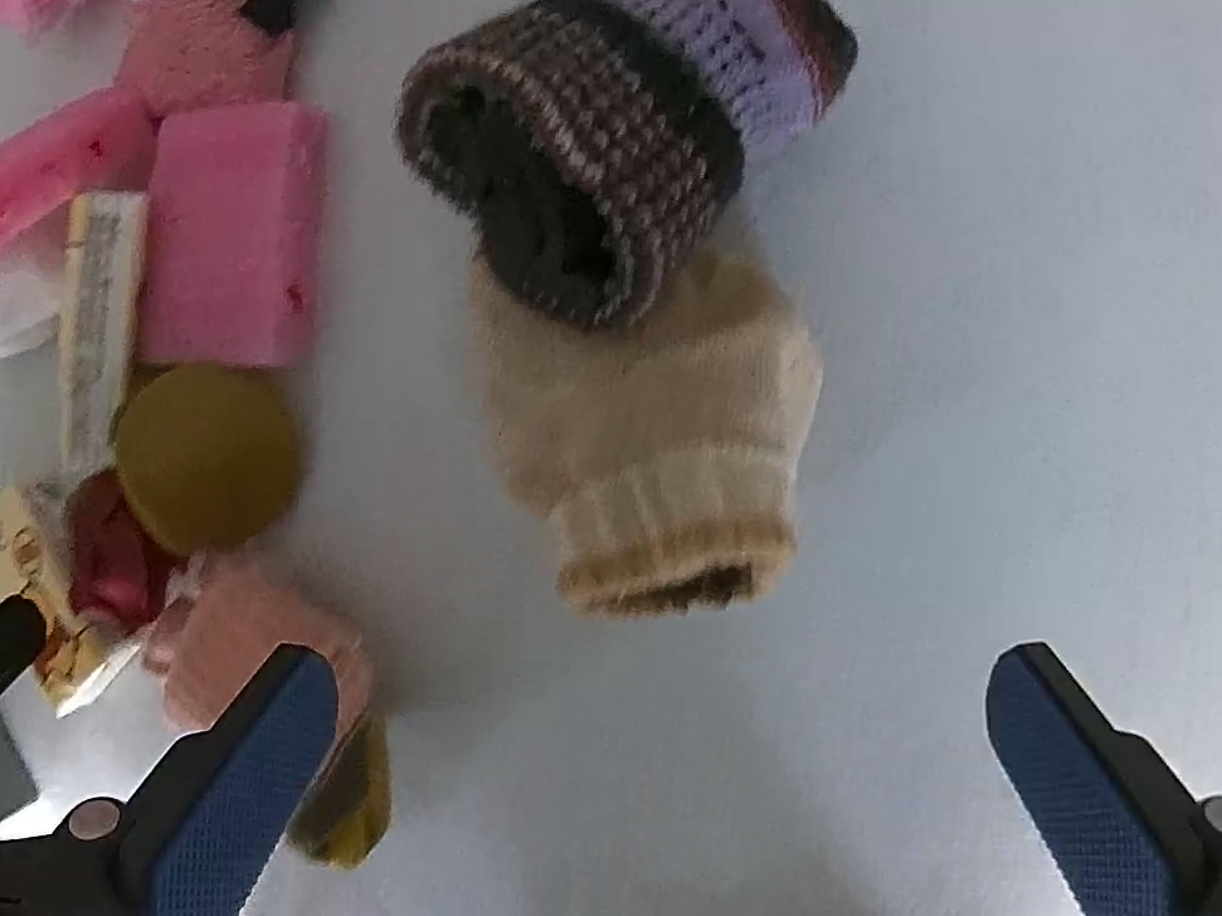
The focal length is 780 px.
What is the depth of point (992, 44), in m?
0.156
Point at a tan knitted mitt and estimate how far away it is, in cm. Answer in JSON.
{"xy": [653, 438], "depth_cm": 13.4}
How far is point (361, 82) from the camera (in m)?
0.176
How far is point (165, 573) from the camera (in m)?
0.177
